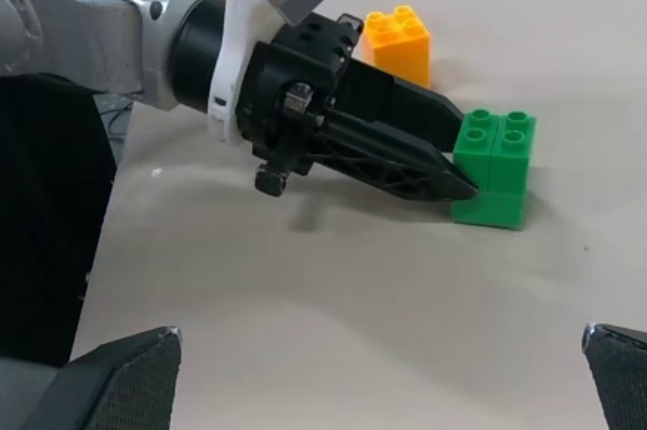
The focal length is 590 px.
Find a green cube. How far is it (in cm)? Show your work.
Pixel: (496, 168)
Opposite edges: (483, 224), (497, 114)
Size in the image = √((497 - 483)² + (224 - 114)²) = 111 px
Real size ≈ 4.5 cm
Depth = focal length × real size / size in the image = 590 × 4.5 / 111 = 23.9 cm
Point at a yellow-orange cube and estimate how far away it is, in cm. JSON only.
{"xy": [396, 43], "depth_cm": 29.1}
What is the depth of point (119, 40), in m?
0.229
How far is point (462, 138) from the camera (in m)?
0.236
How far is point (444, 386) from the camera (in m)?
0.204
